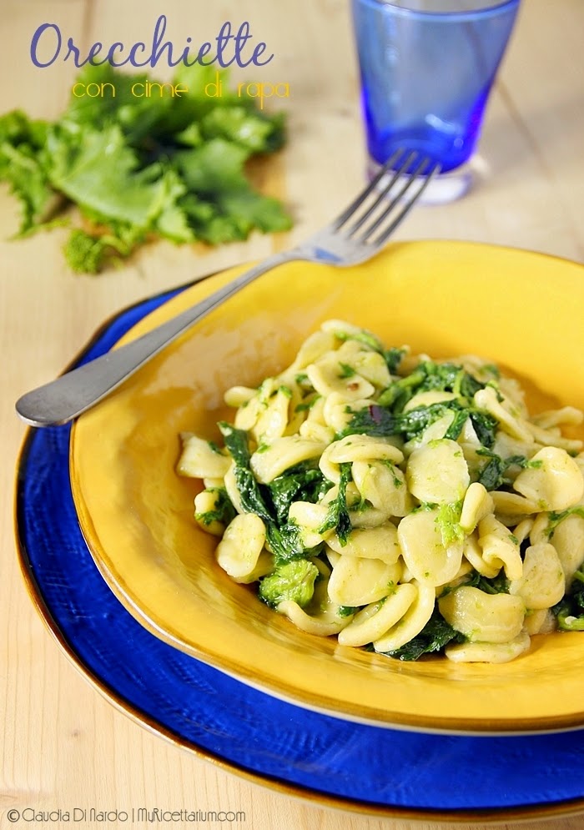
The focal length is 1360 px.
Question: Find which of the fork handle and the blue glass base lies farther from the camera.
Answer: The blue glass base

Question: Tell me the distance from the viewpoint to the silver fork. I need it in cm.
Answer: Roughly 51.4 centimetres

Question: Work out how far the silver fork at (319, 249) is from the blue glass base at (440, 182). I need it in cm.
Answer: Roughly 13.5 centimetres

